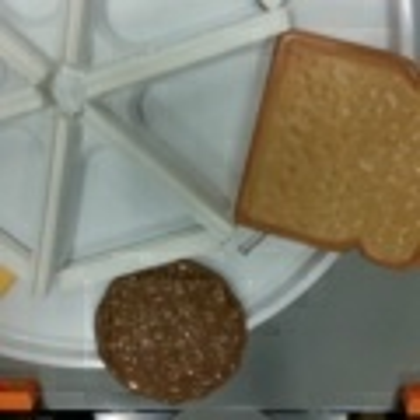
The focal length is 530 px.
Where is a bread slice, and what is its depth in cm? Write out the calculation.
Position in the image: (337, 148)
Edge pixels: (322, 248), (372, 51)
Apparent span = sqrt((372 - 322)^2 + (248 - 51)^2) = 203 px
Real span: about 8.0 cm
Distance = focal length * real span / apparent span = 530 * 8.0 / 203 = 20.9 cm
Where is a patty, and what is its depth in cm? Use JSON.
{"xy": [169, 330], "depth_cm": 25.4}
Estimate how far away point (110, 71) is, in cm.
20.1
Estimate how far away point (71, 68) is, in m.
0.21
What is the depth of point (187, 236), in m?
0.24
